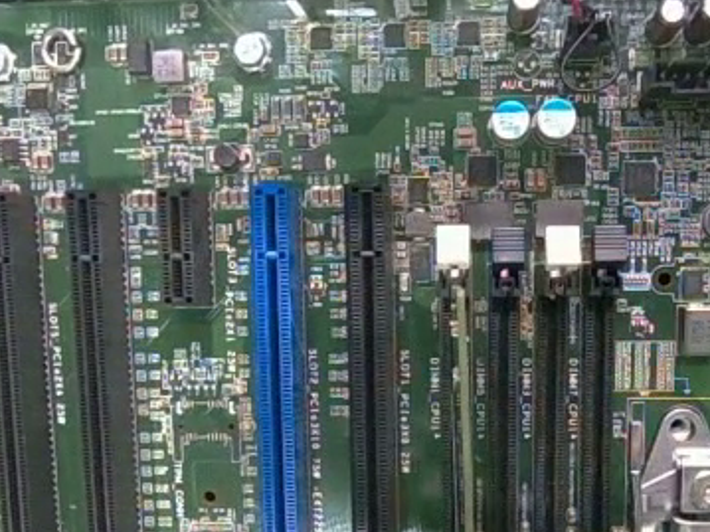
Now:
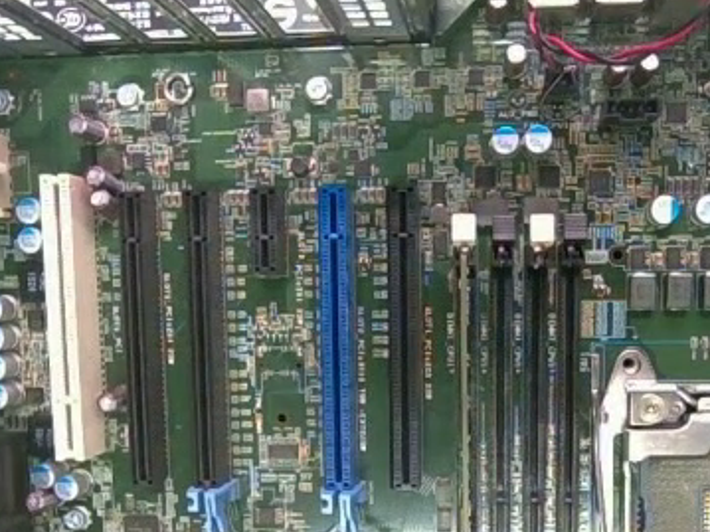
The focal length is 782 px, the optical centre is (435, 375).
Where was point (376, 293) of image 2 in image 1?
[334, 330]
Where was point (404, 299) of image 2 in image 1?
[370, 339]
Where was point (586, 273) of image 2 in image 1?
[621, 305]
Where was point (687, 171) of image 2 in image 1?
out of view
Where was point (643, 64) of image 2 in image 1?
[706, 10]
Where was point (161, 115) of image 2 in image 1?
[39, 87]
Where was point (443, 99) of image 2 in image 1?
[425, 64]
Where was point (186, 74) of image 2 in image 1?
[72, 30]
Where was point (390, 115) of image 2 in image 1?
[351, 86]
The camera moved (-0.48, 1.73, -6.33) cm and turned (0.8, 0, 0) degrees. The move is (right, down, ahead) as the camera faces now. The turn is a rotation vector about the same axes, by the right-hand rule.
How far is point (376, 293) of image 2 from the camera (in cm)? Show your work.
In image 1: (334, 330)
Lens distortion: small
Corrected for the turn = (334, 330) rotated by (-0.8, 0, 0) degrees = (334, 341)
Disparity in y = 341 - 293 = 48 px
Pixels from centre = 341 - 375 = -34 px
Depth = (focal length * move down - pixels from centre * move ahead) / disparity = (782 * 1.73 - (-34) * (-6.33)) / 48 = (1352.86 - 215.22) / 48 = 1137.64 / 48 = 23.7 cm
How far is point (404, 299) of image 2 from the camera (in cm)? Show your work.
In image 1: (370, 339)
Lens distortion: small
Corrected for the turn = (370, 339) rotated by (-0.8, 0, 0) degrees = (370, 350)
Disparity in y = 350 - 299 = 51 px
Pixels from centre = 350 - 375 = -25 px
Depth = (focal length * move down - pixels from centre * move ahead) / disparity = (782 * 1.73 - (-25) * (-6.33)) / 51 = (1352.86 - 158.25) / 51 = 1194.61 / 51 = 23.4 cm
